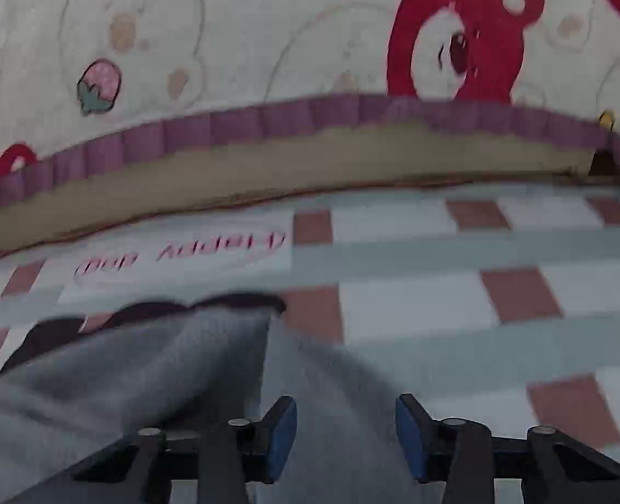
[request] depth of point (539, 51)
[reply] ~39.9 centimeters
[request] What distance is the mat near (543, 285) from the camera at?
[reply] ~40.9 centimeters
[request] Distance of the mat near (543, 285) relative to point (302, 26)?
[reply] ~39.4 centimeters
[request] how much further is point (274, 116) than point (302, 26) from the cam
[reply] ~6.7 centimeters
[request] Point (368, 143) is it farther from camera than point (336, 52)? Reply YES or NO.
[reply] YES
